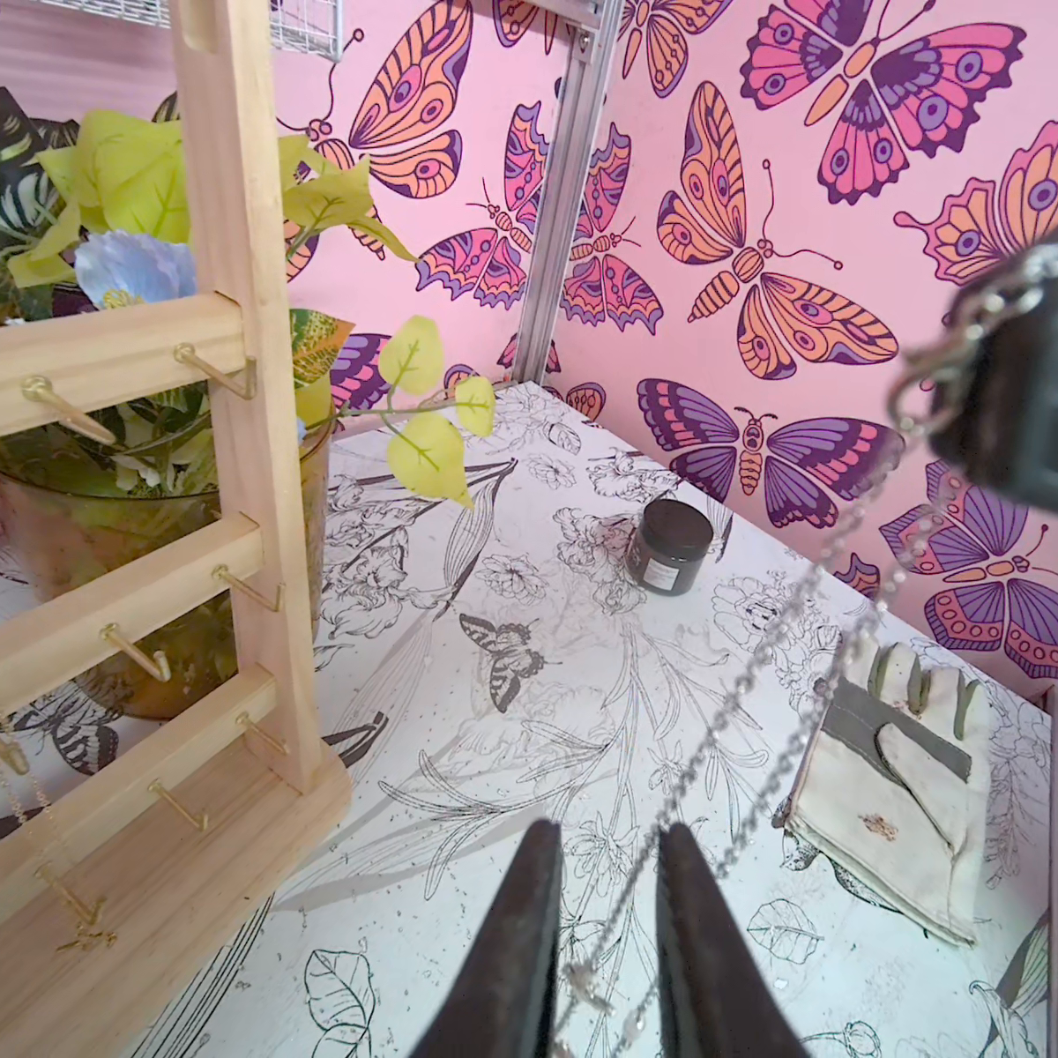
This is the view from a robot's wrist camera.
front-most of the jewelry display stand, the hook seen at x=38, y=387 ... The hook.
